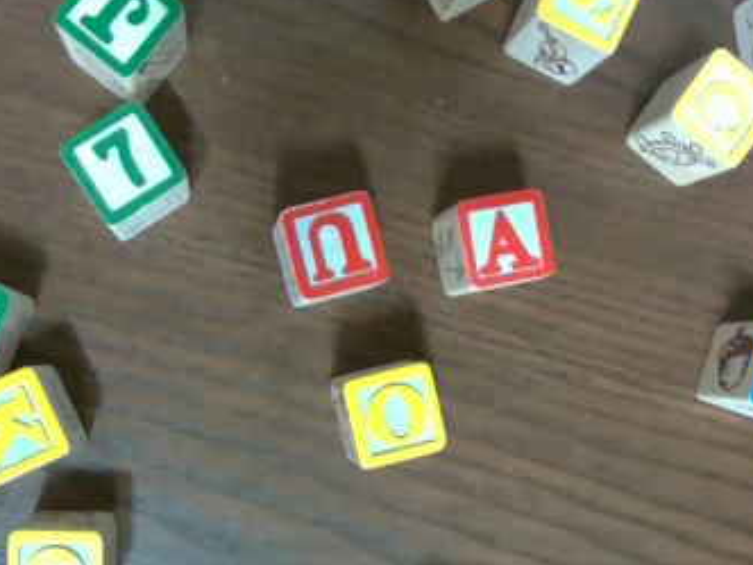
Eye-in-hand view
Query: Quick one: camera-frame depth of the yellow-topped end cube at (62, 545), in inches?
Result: Around 9.2 in.
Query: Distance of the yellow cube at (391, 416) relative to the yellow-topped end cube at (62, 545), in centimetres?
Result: I'd say 11.3 cm.
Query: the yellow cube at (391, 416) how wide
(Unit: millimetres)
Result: Around 33 mm across.
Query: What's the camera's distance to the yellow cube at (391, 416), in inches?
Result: About 9.4 in.
